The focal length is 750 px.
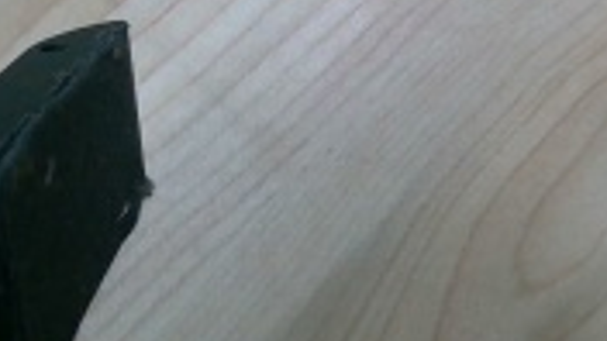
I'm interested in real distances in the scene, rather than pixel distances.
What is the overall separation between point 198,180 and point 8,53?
0.055m

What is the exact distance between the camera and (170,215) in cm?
14.8

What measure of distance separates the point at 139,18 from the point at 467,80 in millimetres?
72

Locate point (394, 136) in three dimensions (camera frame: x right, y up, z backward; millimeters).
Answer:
(18, 7, -145)

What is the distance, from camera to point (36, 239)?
3.06 inches

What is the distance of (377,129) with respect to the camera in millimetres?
146

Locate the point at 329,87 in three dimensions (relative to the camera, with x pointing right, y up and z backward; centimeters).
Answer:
(0.5, 1.7, -15.1)

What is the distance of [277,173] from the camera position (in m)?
0.147

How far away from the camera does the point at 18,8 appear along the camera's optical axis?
0.559 feet

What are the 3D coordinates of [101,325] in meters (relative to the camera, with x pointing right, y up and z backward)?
(-0.037, -0.028, -0.144)

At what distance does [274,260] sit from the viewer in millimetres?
142

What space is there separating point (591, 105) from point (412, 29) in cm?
3.9

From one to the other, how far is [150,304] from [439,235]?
55mm

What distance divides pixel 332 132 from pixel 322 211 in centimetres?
1.6

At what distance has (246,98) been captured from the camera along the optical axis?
153mm

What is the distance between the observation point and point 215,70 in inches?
6.16

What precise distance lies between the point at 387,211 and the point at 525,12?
0.050 metres

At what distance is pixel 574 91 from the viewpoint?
0.462ft
